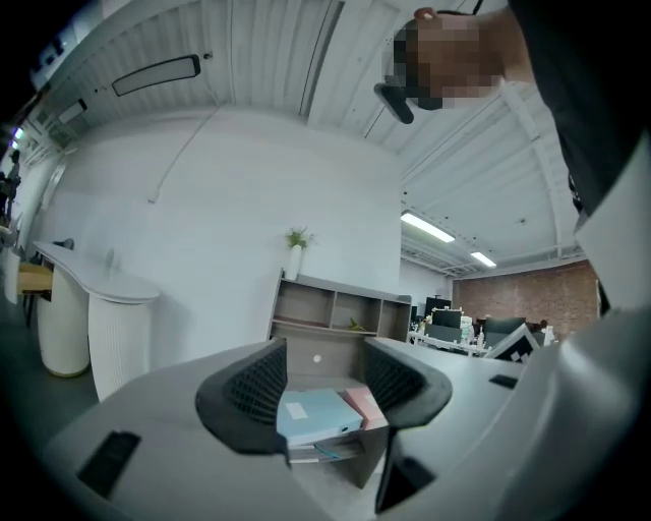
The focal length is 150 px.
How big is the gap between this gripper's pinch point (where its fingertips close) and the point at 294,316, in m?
0.812

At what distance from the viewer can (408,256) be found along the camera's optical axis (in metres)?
3.906

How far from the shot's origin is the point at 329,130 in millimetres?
1222

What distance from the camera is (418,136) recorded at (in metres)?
1.158

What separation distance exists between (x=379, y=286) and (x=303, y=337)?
62.3cm

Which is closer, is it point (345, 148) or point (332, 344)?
point (332, 344)

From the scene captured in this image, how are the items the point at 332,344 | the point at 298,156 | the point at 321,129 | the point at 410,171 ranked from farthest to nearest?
the point at 410,171 > the point at 321,129 > the point at 298,156 > the point at 332,344

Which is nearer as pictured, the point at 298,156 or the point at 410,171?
the point at 298,156

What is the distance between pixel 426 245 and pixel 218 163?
3.988m

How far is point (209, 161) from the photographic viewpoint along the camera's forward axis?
87.7 cm

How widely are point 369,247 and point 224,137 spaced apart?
1.515 meters

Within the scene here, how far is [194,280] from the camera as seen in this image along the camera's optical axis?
2.466ft

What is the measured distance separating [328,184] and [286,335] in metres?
1.084

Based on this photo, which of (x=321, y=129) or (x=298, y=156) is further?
(x=321, y=129)

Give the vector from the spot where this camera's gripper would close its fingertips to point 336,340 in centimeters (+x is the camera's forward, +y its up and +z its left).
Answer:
(78.9, -42.5, -7.4)

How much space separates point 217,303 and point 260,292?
27.0 centimetres

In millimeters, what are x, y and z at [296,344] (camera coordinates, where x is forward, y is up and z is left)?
(834, -474, 156)

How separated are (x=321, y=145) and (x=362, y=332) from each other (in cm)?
150.3

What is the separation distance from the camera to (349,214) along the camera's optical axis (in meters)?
1.090

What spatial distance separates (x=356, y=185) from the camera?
1.161 metres

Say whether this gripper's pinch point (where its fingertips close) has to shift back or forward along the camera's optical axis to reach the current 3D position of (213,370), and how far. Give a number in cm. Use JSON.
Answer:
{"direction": "back", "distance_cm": 5.3}

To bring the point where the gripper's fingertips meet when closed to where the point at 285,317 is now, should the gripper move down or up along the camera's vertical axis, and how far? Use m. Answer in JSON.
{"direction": "down", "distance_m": 0.253}

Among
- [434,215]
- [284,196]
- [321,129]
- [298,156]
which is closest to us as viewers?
[284,196]

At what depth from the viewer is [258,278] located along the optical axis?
858 millimetres

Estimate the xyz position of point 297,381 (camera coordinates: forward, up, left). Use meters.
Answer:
(0.719, -0.647, 0.141)

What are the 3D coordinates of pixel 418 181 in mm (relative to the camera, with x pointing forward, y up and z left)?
(1732, 1120, -1293)

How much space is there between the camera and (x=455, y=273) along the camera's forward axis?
13.442 feet
